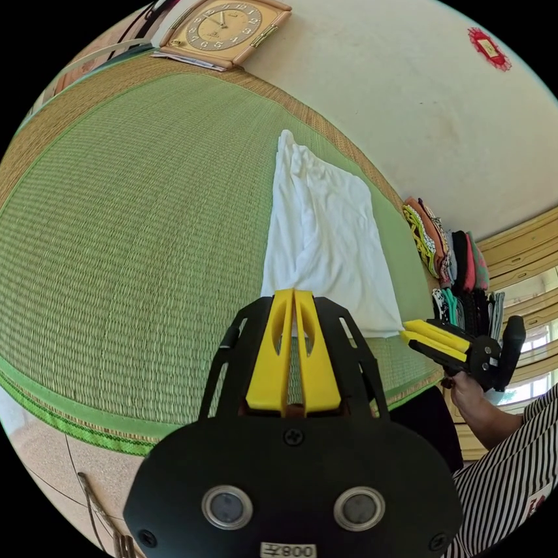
Find the distance between the spot at <188, 359> and the camera. Give it in cm. Return JSON.
Answer: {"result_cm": 13.6}
Find the distance between the spot at <376, 180> and the camera. Give it in cm. Return JSON.
Answer: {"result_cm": 71.2}
Find the distance between the spot at <319, 407> and the camera. Give it in cm. Return JSON.
Answer: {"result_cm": 5.5}
Find the distance between the spot at <190, 316> and the camera. Give it in cm. Return JSON.
Answer: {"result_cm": 15.2}
